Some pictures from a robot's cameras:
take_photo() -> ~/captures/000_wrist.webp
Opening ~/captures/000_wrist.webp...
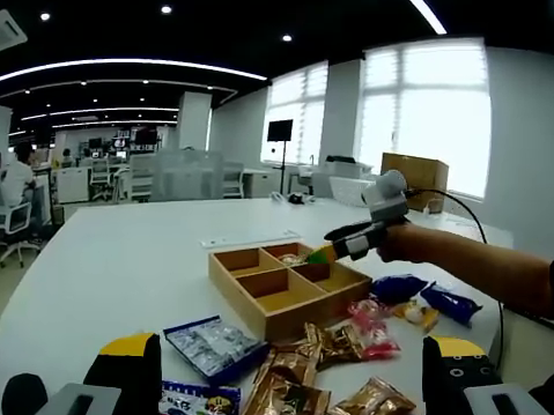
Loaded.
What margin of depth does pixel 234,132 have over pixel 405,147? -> 3.40 m, approximately.
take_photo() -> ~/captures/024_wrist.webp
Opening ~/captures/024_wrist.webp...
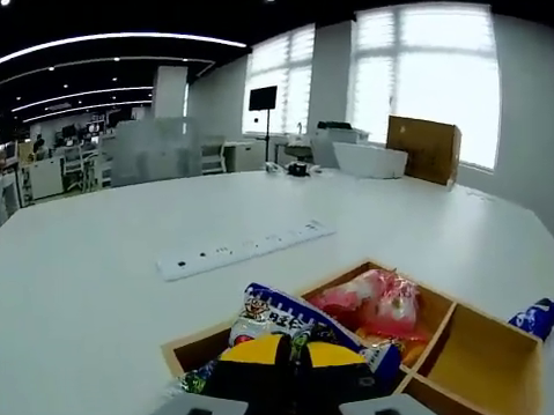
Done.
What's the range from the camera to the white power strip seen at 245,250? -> 0.33 m from the camera.
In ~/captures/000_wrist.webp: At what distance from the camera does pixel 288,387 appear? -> Maybe 0.18 m.
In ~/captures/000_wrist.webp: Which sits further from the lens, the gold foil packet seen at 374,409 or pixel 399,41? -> The more distant is pixel 399,41.
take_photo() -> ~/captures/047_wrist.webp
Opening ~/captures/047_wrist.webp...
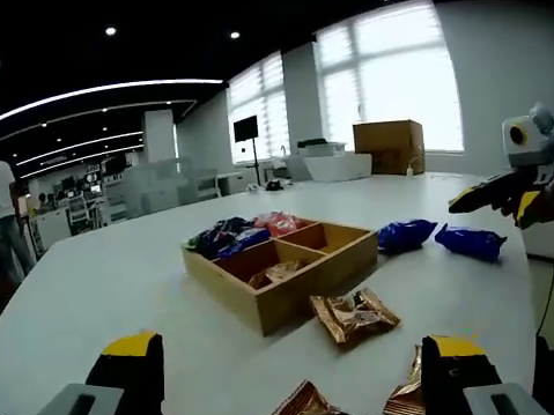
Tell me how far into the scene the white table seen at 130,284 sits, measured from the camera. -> Maybe 0.32 m.
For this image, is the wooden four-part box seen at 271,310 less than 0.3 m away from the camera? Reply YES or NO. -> YES
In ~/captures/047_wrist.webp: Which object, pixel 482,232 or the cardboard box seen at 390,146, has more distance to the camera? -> The cardboard box seen at 390,146 is the more distant one.
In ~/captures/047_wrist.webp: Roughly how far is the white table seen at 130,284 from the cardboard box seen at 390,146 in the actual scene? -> The distance is about 1.73 m.
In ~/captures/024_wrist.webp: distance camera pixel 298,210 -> The depth is 0.52 m.
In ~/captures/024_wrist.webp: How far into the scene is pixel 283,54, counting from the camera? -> It's 3.44 m away.
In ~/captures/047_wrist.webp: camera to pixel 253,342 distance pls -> It's about 0.19 m away.
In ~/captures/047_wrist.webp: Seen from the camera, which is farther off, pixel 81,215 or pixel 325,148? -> Pixel 81,215, by depth.
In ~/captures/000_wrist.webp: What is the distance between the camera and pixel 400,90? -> I'd say 2.42 m.
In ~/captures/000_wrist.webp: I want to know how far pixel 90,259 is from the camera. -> Maybe 0.41 m.
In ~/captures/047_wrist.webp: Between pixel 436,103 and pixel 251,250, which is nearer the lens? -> I'd say pixel 251,250.
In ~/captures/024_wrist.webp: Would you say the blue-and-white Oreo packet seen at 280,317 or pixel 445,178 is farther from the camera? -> The farther one is pixel 445,178.
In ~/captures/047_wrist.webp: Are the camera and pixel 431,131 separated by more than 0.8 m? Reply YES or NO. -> YES
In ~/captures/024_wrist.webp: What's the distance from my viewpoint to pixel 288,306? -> Pixel 288,306 sits about 0.12 m away.
